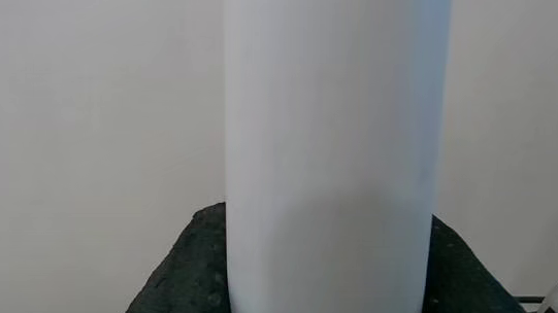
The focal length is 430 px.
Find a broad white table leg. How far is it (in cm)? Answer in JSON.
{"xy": [331, 168], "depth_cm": 5.6}
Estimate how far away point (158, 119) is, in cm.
40.7
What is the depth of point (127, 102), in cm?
39.8
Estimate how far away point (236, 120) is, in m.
0.06
